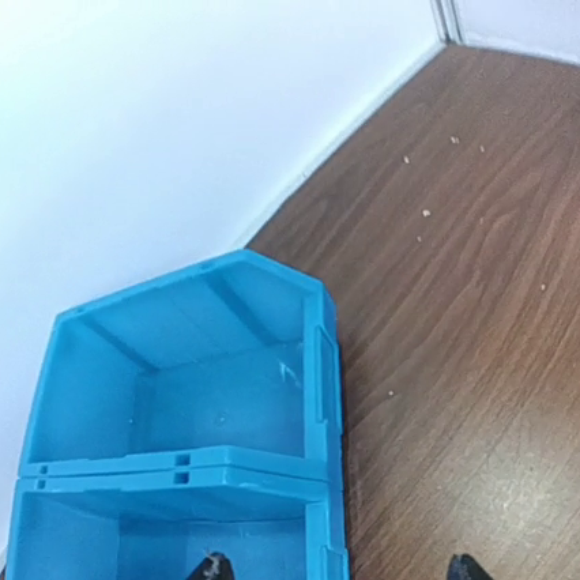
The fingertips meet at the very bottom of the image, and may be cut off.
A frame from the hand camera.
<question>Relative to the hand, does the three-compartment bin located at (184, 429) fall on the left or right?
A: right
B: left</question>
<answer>B</answer>
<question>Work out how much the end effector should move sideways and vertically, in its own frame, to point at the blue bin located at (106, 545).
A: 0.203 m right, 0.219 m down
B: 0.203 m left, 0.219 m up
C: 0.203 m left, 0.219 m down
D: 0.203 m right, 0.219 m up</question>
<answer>C</answer>
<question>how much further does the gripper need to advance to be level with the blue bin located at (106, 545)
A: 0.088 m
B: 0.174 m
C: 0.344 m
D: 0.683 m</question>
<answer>B</answer>
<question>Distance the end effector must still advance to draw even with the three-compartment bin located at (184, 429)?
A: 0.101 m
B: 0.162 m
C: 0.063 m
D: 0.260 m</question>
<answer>D</answer>
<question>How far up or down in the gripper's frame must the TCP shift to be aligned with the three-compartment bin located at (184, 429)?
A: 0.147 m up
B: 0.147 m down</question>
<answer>B</answer>
